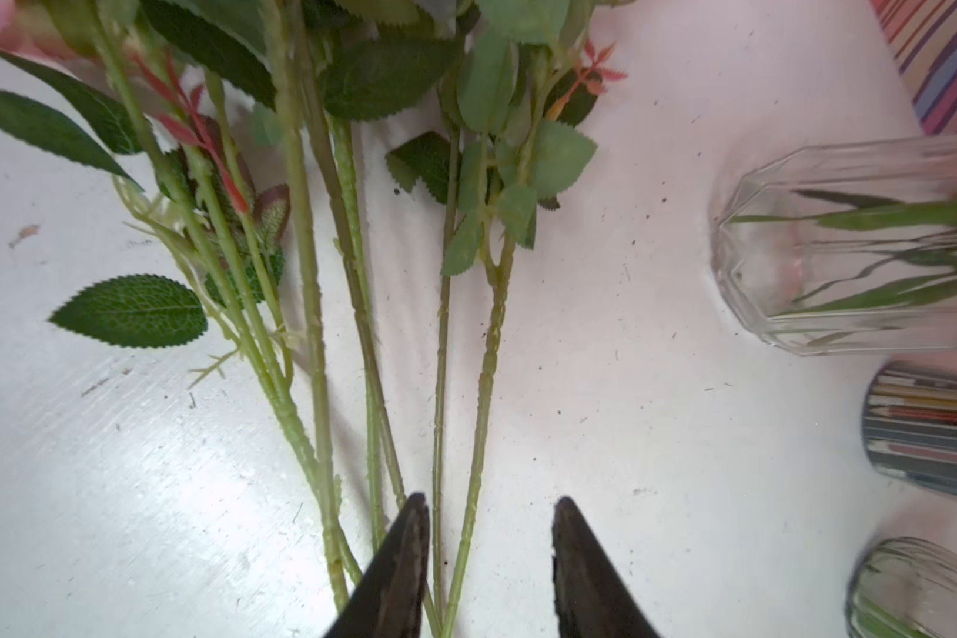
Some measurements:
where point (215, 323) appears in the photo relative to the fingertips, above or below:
above
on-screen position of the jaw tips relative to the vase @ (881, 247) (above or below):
below
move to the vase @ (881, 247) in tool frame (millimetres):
right: 179; up: 25; forward: 106
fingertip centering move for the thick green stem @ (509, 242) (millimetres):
right: 9; up: 36
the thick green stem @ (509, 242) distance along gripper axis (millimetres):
82
